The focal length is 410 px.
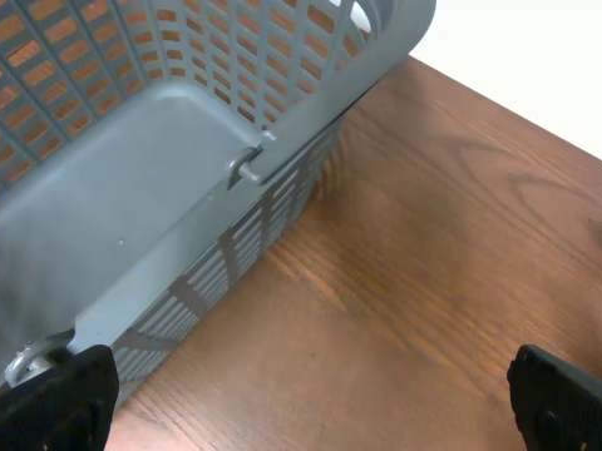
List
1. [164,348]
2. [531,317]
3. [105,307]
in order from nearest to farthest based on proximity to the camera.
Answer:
[105,307] → [164,348] → [531,317]

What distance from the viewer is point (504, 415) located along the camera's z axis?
1.285ft

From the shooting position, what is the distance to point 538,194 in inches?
19.23

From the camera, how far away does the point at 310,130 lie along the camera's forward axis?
0.545 feet

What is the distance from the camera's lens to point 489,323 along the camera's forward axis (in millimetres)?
425

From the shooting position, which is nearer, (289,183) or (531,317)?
(289,183)

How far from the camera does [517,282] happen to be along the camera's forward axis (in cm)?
44.4

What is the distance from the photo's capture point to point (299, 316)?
0.417m

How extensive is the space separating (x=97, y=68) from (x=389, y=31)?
34.3cm

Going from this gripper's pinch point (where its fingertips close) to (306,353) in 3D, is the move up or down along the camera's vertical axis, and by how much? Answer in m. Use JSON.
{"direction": "down", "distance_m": 0.094}

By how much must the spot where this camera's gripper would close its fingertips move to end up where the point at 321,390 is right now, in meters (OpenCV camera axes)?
(0.019, 0.125, 0.296)

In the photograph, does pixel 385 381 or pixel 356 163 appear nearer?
pixel 385 381

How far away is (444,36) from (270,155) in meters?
0.460

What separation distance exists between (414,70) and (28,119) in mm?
456

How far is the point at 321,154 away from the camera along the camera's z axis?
292mm

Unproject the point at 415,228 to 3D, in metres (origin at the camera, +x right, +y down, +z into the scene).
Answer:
(0.131, 0.004, 0.462)

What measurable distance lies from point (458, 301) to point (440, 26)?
1.122ft

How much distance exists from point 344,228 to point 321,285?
70 millimetres

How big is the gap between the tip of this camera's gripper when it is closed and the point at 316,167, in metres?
0.232

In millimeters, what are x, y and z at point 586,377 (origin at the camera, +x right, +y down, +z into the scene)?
(52, 28, 72)

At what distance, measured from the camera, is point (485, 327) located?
0.423m

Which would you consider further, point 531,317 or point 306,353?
point 531,317

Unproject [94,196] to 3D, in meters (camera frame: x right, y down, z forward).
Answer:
(-0.213, -0.030, 0.424)

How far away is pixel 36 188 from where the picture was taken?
41.8 centimetres

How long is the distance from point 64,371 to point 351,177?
42.3 cm

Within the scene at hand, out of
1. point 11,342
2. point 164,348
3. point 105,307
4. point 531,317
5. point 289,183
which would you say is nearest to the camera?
point 105,307

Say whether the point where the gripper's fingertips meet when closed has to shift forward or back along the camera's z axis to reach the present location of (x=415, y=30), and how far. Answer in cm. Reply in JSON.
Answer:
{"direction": "forward", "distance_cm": 9.6}
